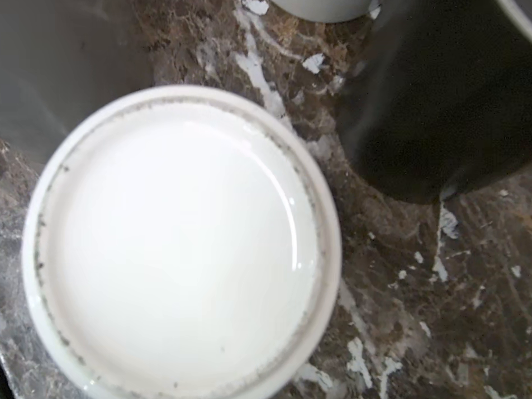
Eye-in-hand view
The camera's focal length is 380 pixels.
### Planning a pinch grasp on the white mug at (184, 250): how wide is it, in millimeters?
Approximately 74 millimetres.

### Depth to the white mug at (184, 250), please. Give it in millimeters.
Approximately 90 millimetres.

